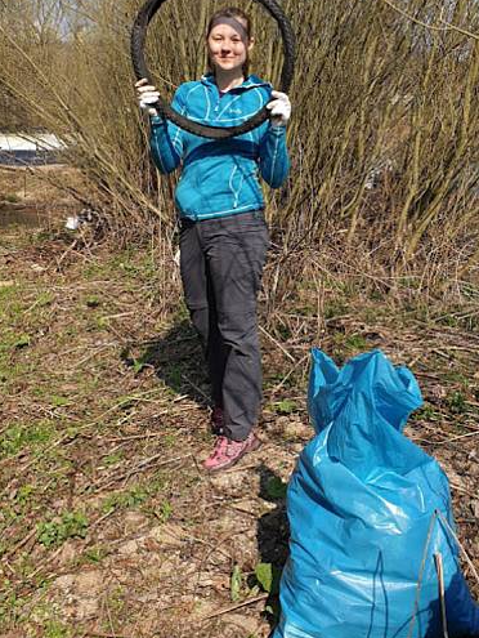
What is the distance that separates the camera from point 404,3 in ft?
14.7

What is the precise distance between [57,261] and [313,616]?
5032 mm

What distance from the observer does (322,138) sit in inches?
194

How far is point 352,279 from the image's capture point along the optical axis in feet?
16.2

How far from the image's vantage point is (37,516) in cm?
266

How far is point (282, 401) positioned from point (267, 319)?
873 millimetres

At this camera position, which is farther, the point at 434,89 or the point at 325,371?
the point at 434,89

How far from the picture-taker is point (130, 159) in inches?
266

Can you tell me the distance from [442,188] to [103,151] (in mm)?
3492

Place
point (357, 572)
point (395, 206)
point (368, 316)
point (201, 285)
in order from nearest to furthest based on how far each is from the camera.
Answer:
1. point (357, 572)
2. point (201, 285)
3. point (368, 316)
4. point (395, 206)

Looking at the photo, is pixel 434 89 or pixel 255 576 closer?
pixel 255 576

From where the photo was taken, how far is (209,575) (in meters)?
2.27

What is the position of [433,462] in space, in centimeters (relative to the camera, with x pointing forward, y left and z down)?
(183, -53, 39)

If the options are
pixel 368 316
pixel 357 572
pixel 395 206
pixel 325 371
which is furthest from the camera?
pixel 395 206

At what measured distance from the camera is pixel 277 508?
2559 millimetres

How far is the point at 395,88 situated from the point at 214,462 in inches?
131

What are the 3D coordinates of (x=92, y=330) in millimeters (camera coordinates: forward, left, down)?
(4508, 1023, 72)

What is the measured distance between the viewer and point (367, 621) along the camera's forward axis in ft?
5.76

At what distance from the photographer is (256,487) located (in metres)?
2.70

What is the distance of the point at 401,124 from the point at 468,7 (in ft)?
3.13

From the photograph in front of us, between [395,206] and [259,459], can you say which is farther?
[395,206]

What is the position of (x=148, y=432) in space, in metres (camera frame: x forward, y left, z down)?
(3.17, 0.44, 0.54)

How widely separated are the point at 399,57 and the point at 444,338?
214cm
